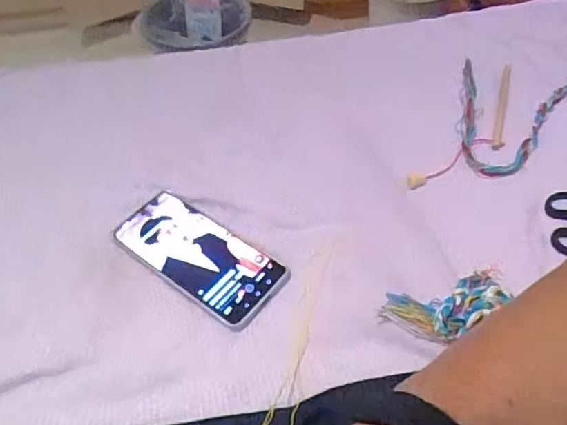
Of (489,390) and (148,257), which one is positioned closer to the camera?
(489,390)

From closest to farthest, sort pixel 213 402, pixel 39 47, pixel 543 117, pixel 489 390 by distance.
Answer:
pixel 489 390
pixel 213 402
pixel 543 117
pixel 39 47

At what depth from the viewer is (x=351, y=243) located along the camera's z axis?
529mm

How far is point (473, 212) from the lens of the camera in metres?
0.547

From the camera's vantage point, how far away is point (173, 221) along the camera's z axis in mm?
533

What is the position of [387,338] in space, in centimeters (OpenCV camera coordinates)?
(8.6, 10.4, 45.5)

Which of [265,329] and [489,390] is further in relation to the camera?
[265,329]

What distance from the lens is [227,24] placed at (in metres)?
1.252

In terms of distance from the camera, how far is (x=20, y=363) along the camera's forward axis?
0.442 m

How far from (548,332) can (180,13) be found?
1.200 metres

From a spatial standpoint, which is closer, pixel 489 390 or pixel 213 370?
pixel 489 390

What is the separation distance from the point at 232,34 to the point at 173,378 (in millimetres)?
976

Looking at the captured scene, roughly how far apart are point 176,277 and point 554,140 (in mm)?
422

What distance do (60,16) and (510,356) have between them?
1733 millimetres

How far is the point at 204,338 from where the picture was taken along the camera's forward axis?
1.498 ft

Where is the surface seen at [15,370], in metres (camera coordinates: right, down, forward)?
(-0.213, 0.126, 0.437)

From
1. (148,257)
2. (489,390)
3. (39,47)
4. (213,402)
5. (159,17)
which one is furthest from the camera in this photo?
(39,47)

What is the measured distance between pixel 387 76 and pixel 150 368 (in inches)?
19.64

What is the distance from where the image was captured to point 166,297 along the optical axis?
1.573 feet

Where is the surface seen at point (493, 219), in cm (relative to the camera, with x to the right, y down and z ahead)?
(20.7, 0.7, 54.2)

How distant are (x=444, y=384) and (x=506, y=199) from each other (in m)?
0.336

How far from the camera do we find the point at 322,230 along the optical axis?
0.537 m

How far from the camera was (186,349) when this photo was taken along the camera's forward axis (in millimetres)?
448
